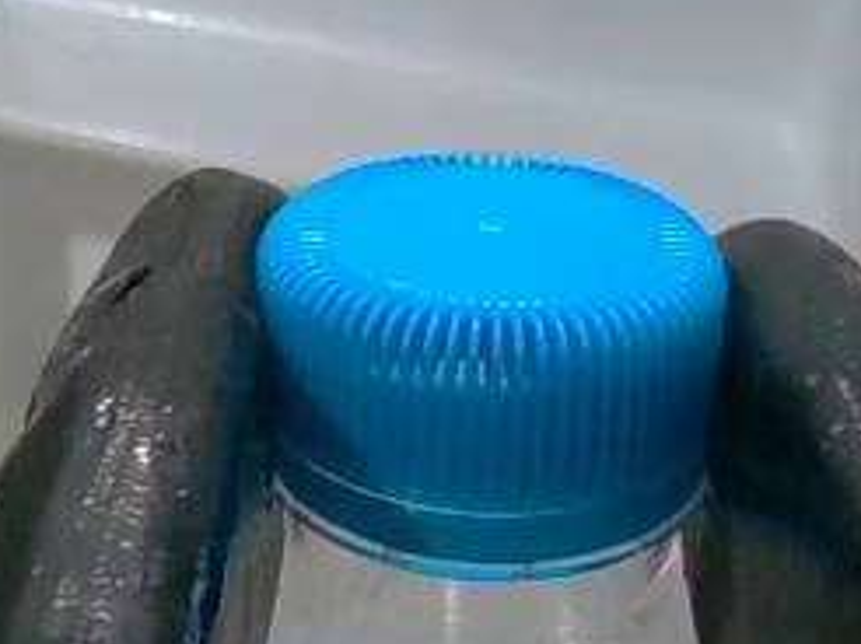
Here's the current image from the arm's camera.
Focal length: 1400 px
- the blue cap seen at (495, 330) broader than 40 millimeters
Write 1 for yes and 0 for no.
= 0
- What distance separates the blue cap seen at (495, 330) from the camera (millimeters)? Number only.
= 77
